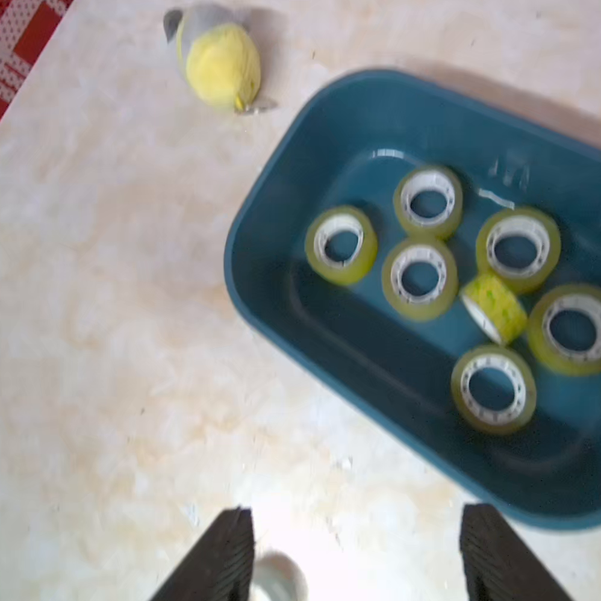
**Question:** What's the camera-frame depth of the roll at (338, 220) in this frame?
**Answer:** 11.2in

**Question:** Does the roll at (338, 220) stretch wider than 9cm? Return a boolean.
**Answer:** false

